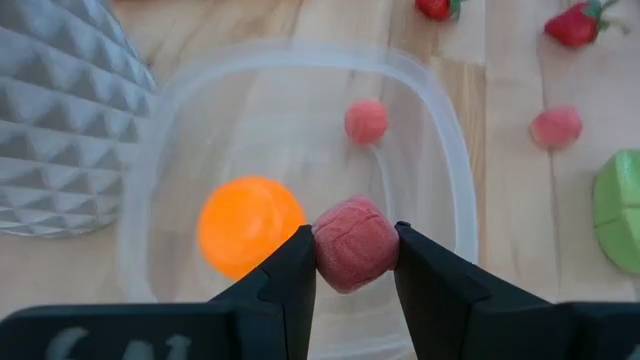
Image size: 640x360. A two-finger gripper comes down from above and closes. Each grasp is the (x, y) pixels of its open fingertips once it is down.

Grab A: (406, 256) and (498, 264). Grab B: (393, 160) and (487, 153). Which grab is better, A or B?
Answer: B

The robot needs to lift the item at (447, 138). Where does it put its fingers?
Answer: [[412, 158], [469, 156]]

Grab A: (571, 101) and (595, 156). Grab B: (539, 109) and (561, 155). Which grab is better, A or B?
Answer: B

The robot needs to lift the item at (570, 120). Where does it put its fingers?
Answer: [[523, 107], [581, 157]]

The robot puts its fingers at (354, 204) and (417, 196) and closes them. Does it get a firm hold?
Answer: No

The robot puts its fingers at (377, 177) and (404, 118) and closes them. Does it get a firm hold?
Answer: No

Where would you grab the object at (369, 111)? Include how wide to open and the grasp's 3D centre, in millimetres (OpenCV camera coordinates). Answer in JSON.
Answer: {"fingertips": [[327, 124], [398, 141]], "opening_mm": 49, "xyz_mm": [27, -34, 220]}

